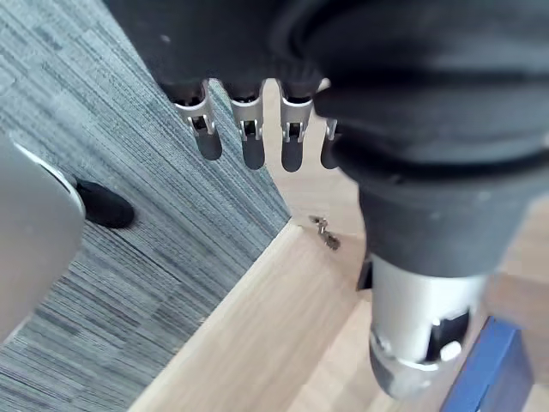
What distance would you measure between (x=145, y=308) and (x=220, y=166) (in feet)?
1.170

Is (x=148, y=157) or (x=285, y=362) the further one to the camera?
(x=285, y=362)

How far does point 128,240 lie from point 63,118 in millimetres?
250

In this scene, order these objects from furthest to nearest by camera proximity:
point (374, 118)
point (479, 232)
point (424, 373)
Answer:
point (424, 373)
point (479, 232)
point (374, 118)

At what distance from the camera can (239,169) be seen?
650mm

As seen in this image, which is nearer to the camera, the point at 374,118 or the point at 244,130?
the point at 374,118

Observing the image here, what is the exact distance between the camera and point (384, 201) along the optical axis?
0.269ft

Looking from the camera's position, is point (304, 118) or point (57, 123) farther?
point (57, 123)

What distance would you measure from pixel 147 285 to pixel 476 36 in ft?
2.106

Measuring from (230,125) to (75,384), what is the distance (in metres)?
0.632

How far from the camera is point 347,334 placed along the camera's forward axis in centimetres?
76.3

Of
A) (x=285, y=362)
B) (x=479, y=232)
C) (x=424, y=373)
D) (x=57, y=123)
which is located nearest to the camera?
(x=479, y=232)

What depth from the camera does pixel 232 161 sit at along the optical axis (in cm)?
63.7

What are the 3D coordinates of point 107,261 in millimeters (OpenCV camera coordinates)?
(-351, 97, 526)

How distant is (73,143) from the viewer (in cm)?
48.0

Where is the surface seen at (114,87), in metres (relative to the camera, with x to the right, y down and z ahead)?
(-0.323, -0.244, 0.504)

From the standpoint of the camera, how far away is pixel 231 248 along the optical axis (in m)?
0.658

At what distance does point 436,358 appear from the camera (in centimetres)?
12.2

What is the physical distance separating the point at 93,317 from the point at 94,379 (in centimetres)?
13.4

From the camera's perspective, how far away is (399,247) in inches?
3.59

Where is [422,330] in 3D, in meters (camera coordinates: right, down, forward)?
(0.062, 0.051, 0.114)

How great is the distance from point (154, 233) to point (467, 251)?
0.587 metres

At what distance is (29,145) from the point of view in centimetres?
44.9
